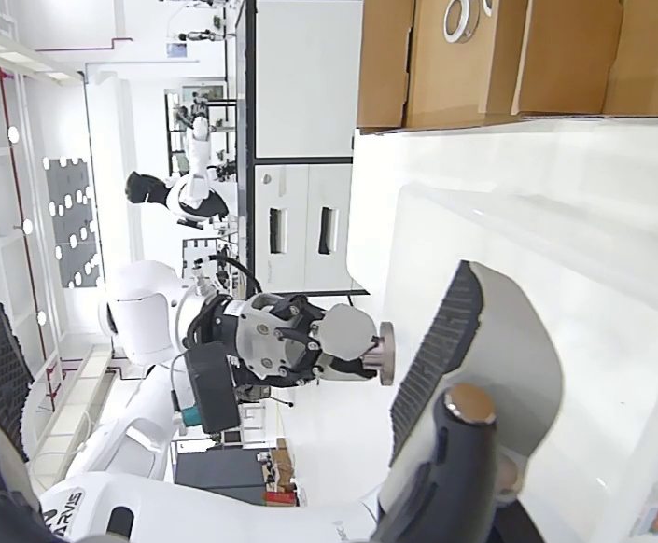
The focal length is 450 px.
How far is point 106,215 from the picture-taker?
20.086 feet

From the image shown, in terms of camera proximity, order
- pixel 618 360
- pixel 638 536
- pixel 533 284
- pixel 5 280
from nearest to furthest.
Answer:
pixel 638 536
pixel 618 360
pixel 533 284
pixel 5 280

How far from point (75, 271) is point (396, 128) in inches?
270.73

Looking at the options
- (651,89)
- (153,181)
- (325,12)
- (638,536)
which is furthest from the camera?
(153,181)

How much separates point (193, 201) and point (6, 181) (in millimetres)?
5075

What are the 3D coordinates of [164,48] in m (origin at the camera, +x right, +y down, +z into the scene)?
(-2.218, -2.956, 5.698)

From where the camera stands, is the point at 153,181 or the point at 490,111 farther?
the point at 153,181

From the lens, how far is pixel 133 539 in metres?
0.396

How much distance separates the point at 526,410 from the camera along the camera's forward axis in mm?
83

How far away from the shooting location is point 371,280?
81.2 centimetres

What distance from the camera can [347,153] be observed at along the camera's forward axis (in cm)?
110.9

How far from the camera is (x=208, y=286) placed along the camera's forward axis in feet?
1.420

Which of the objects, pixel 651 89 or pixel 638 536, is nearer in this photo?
pixel 638 536

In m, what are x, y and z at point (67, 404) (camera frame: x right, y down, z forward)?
(-3.936, 2.020, 6.027)

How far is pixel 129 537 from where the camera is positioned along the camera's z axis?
1.307 ft

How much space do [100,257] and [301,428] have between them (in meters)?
4.125

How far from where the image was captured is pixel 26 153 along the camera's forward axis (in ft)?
18.361

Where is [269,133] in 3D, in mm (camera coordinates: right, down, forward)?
(-149, -311, 1026)

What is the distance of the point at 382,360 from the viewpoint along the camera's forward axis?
1.274ft

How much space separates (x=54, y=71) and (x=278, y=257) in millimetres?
6091

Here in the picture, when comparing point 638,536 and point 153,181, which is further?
point 153,181

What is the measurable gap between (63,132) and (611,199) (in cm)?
694.8

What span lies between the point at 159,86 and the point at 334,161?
5690 mm
